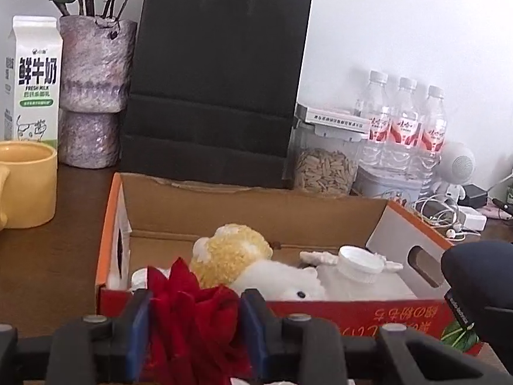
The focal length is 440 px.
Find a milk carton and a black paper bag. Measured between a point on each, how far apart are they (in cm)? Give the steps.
Milk carton: at (33, 72), depth ≈ 57.9 cm
Black paper bag: at (218, 45), depth ≈ 62.9 cm
Difference across the image ≈ 27.1 cm
Depth difference = 62.9 − 57.9 = 5.0 cm
Straight-line distance = √(difference across the image² + depth difference²) = √(27.1² + 5.0²) = 27.6 cm
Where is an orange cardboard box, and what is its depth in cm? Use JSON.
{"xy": [153, 222], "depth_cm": 47.2}
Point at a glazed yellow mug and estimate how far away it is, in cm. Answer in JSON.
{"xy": [17, 172], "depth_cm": 42.7}
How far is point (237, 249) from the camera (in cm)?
34.9
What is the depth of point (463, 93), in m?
0.742
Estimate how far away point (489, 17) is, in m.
0.690
